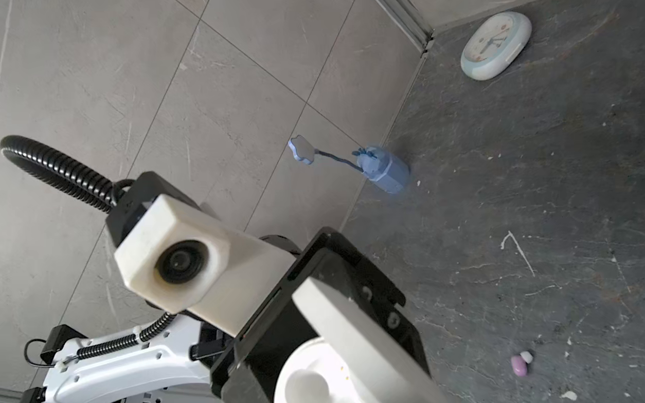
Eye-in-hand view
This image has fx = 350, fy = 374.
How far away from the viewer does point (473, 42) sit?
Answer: 0.657 m
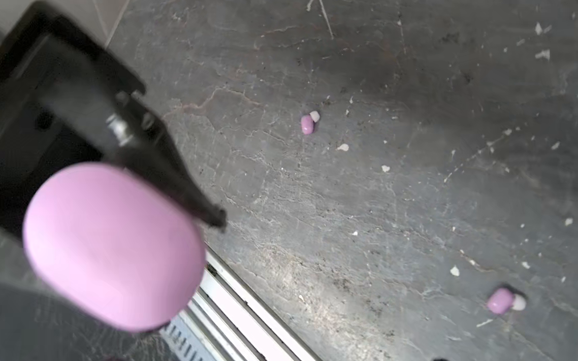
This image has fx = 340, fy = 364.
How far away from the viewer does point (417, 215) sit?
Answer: 0.345 m
